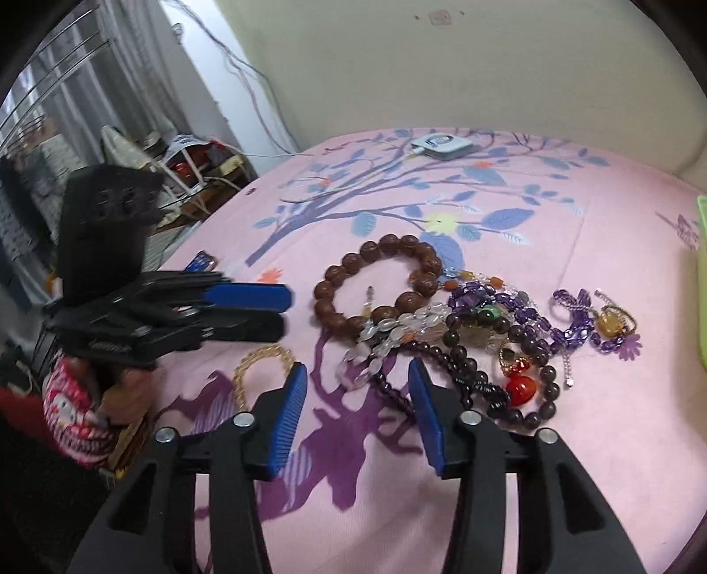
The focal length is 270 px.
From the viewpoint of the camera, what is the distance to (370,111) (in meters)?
0.462

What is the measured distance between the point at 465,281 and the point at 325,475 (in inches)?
5.67

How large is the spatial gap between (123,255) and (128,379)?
9.1cm

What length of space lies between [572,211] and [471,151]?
185mm

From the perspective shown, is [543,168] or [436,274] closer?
[436,274]

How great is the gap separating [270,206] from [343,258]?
0.250 meters

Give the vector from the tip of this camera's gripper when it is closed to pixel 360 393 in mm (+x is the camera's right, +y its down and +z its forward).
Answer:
(2, 16, 18)

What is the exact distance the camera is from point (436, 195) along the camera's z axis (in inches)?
9.92

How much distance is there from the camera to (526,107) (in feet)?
0.841

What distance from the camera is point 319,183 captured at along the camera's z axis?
38.3 cm

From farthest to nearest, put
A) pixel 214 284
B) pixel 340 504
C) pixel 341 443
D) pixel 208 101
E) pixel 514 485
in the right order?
pixel 208 101 → pixel 214 284 → pixel 341 443 → pixel 340 504 → pixel 514 485

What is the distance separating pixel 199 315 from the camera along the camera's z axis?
0.382 ft

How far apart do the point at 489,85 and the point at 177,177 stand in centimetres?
82.0

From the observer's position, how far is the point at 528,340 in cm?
11.9

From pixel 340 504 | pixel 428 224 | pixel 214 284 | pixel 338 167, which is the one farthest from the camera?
pixel 338 167

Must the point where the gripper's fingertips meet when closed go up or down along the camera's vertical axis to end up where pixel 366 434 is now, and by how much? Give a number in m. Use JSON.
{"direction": "down", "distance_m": 0.034}

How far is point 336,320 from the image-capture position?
17.4cm

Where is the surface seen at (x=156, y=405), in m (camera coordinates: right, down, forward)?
(-0.202, 0.107, 0.205)

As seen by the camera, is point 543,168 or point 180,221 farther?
point 180,221

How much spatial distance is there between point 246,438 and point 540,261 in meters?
0.196

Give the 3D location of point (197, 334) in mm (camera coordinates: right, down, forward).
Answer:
(-74, 16, 112)

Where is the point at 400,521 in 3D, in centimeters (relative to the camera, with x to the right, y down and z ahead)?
(2.1, 10.2, 9.4)

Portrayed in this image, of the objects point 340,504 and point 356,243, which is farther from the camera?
point 356,243

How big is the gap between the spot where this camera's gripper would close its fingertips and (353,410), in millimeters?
28

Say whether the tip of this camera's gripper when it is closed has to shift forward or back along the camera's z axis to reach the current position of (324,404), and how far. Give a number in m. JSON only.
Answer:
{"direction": "forward", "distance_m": 0.021}

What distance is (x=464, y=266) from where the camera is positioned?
0.179m

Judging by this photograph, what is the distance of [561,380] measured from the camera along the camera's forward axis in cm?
10.5
